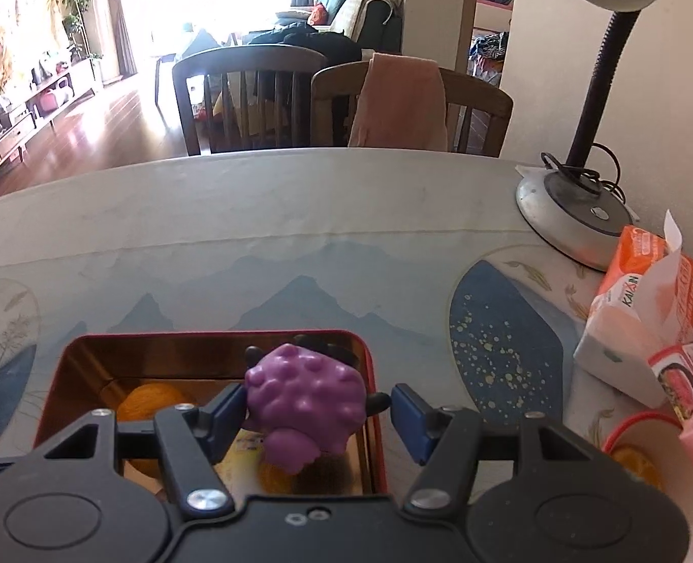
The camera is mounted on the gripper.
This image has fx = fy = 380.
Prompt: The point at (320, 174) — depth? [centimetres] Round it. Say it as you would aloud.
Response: Forty-two centimetres

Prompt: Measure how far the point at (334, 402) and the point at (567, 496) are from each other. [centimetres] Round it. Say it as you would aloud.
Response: Eight centimetres

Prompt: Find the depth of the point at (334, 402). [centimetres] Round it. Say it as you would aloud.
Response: Twelve centimetres

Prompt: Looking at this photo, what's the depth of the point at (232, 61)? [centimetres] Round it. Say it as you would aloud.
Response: Eighty-nine centimetres

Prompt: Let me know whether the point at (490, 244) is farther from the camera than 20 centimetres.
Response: Yes

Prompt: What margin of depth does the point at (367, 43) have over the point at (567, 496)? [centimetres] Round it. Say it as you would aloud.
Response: One hundred fifty-four centimetres

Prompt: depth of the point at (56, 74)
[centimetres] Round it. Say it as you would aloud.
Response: Two hundred fifty centimetres

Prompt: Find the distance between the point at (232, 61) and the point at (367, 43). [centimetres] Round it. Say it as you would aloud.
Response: Ninety-eight centimetres

